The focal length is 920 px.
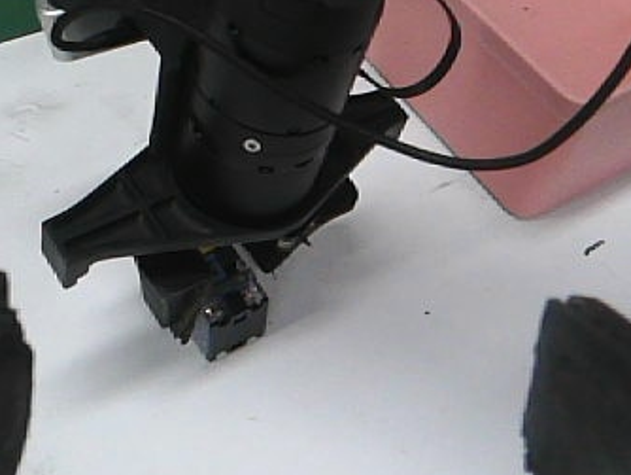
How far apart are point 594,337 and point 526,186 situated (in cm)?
37.7

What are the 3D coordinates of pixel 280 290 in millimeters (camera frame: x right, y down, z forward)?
(-17, 25, 446)

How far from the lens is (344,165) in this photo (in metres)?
0.370

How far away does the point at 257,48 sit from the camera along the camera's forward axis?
0.275 meters

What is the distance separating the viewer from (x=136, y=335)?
42.3cm

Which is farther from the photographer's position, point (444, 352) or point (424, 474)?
point (444, 352)

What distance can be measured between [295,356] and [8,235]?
0.150 m

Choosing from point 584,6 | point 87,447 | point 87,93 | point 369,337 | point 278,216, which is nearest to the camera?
point 278,216

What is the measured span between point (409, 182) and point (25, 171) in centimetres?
19.9

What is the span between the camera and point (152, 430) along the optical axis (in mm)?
398

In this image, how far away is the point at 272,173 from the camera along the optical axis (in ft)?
1.050

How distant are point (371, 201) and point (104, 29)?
193mm

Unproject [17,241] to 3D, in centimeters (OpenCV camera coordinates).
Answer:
(-14.2, 0.2, 44.5)

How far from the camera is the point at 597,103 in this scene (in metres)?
0.317

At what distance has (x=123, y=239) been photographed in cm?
32.5

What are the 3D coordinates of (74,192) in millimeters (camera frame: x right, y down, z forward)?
(-121, -23, 466)

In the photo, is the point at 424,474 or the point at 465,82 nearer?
the point at 424,474

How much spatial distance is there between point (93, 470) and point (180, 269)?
0.312ft

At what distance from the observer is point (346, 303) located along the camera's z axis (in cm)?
44.5

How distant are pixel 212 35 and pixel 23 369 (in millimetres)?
189

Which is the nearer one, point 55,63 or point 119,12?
point 119,12

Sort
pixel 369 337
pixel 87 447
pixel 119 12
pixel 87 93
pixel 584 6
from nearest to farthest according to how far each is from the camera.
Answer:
pixel 119 12 < pixel 87 447 < pixel 369 337 < pixel 87 93 < pixel 584 6

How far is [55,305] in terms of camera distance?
1.404 ft
